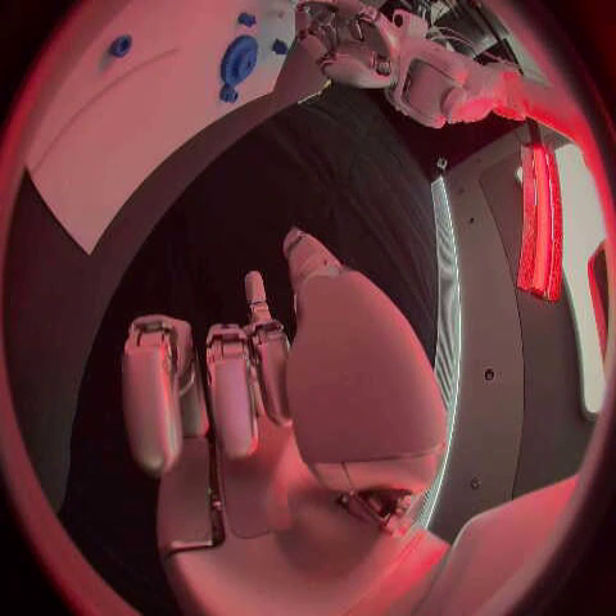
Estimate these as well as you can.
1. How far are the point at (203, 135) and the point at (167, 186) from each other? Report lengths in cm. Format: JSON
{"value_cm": 7.9}
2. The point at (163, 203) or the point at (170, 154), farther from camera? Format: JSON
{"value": "point at (163, 203)"}
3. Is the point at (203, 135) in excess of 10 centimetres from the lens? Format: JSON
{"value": true}
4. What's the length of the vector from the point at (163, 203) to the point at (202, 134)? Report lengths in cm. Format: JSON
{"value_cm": 10.1}
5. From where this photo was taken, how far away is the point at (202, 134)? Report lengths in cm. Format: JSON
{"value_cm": 17.6}
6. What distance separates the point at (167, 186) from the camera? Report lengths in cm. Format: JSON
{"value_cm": 18.2}
